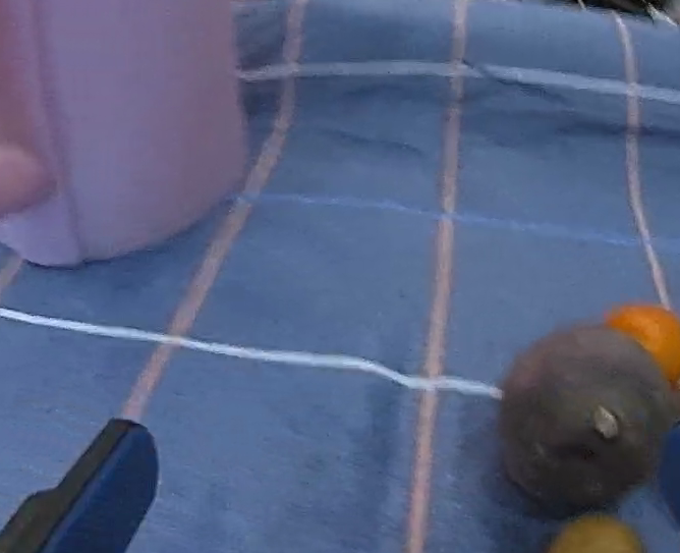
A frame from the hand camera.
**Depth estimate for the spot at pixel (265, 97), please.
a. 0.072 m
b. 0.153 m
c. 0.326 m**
c.

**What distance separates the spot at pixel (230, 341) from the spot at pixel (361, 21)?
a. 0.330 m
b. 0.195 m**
b.

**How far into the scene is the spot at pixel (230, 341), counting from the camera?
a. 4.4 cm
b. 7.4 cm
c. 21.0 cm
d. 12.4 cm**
c.

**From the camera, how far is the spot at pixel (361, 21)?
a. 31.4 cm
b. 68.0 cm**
a.

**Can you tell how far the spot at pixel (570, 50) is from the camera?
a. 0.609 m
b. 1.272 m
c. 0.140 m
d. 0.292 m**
d.

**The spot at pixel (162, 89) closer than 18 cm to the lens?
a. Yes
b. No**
b.

